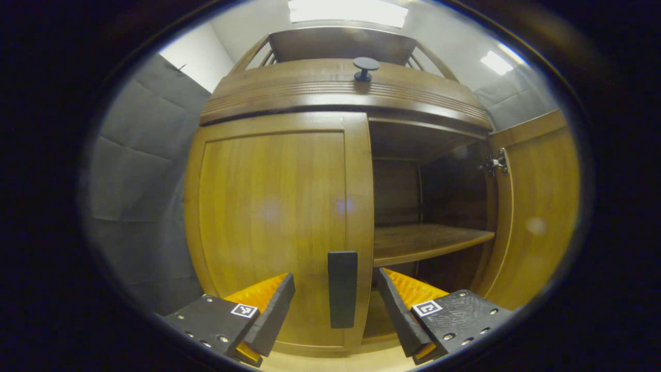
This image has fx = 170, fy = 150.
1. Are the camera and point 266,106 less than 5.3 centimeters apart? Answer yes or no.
No
